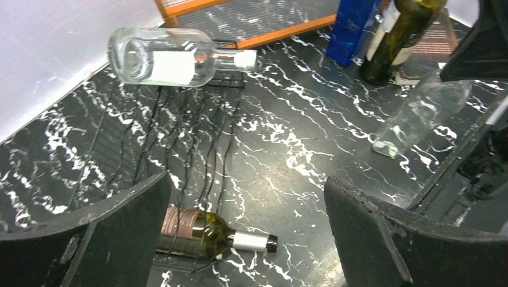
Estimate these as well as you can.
left or right for the labelled bottle at 159,56
1: left 2: right
1
left or right for the wine bottle at 410,15
1: right 2: left
1
If we only count the gripper's forward direction, how far is the labelled bottle at 159,56 from the fingertips?
1: 0.199 metres 2: 0.296 metres
2
